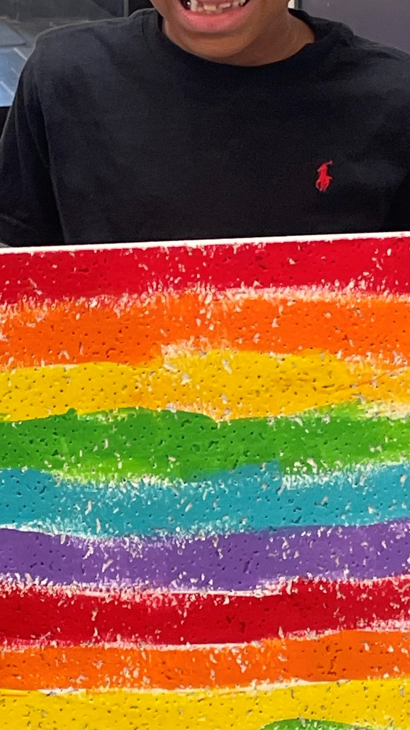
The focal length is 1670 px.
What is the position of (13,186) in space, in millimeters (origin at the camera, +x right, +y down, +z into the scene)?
(-124, -115, 1075)

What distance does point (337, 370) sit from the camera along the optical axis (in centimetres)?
65

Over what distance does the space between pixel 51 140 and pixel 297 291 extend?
43cm

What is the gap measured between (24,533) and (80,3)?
3995 millimetres

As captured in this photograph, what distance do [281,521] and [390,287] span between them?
10 centimetres

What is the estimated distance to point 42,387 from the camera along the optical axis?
63cm

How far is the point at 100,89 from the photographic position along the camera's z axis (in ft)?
3.41

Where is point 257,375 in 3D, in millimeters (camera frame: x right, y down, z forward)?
(20, 4, 644)

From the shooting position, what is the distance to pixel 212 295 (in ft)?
2.09

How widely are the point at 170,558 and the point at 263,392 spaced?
2.9 inches

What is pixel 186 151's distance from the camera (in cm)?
101

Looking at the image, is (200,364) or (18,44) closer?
(200,364)

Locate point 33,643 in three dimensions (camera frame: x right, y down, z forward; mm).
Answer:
(-66, 107, 646)

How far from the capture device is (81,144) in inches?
40.7

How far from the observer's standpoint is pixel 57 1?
4466 millimetres

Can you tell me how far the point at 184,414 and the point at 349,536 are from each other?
81 millimetres

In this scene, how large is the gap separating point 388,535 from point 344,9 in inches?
146

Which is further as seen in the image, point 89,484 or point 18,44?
point 18,44

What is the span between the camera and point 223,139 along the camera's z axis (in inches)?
39.8

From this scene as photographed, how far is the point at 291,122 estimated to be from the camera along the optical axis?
1.01 meters

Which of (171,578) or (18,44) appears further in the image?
(18,44)
